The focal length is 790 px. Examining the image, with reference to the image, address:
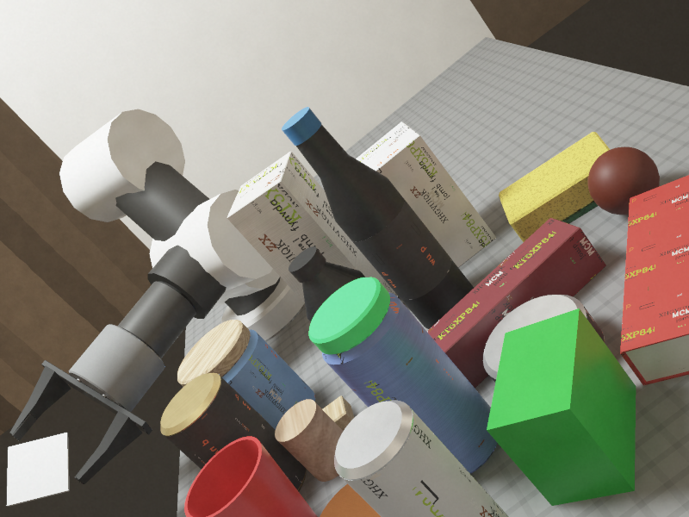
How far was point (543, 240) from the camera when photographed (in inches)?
25.33

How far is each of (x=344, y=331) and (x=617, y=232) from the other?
289 millimetres

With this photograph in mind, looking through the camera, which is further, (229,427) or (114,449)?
(114,449)

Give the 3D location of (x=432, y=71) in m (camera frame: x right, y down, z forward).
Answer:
(0.148, -0.314, 1.328)

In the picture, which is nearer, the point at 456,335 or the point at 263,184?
the point at 456,335

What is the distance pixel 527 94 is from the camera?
40.10 inches

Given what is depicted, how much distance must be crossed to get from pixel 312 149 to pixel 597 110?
0.364m

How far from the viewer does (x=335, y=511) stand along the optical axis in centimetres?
56.8

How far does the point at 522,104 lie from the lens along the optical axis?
1004 mm

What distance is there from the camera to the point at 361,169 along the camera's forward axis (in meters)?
0.678

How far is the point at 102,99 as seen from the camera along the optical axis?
1255mm

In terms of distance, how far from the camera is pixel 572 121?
34.47 inches

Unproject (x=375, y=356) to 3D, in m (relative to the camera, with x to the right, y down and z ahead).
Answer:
(0.020, 0.063, 0.508)

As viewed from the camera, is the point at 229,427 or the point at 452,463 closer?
the point at 452,463

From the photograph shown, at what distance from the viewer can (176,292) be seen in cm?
81.1

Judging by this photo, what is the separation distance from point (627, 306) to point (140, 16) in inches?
37.23

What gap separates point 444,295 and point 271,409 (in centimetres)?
19.0

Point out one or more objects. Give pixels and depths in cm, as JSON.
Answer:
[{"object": "box", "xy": [430, 192], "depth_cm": 76.1}, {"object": "bottle", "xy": [381, 223], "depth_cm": 67.9}, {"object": "cylinder", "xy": [310, 438], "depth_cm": 64.5}, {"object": "block", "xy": [565, 410], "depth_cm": 43.6}]
